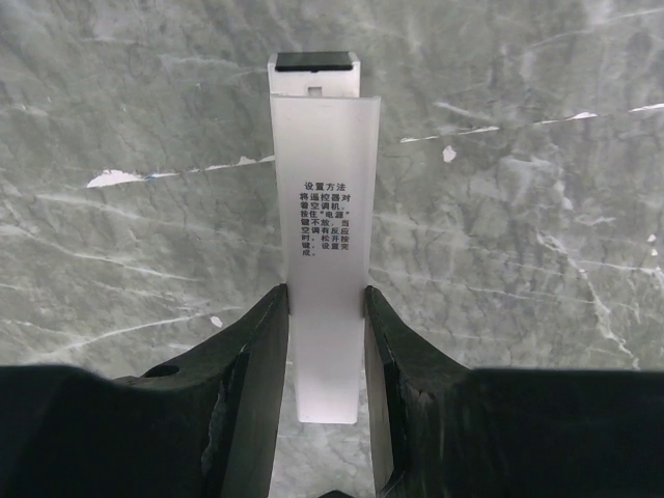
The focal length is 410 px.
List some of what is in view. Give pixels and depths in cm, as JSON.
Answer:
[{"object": "remote control", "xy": [324, 187], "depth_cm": 11.9}]

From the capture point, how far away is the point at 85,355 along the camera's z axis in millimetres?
222

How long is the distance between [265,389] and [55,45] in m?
0.138

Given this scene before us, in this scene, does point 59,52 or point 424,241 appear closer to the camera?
point 59,52

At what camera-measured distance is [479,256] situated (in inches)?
7.98

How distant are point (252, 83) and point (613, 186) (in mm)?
165

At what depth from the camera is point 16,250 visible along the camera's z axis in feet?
0.599

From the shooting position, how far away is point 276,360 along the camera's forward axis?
0.352 feet

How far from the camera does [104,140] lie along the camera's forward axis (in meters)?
0.158

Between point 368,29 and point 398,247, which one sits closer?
point 368,29

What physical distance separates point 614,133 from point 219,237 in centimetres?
17.7

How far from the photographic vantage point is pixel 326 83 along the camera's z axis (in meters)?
0.107

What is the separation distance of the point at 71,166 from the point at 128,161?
0.023 m

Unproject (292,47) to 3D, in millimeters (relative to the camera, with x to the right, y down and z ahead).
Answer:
(-17, -71, 144)

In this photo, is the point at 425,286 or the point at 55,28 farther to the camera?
the point at 425,286

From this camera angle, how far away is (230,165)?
0.167 metres

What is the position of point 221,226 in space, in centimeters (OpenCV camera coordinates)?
(-5.3, -0.9, 18.3)

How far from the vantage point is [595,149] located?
175 millimetres
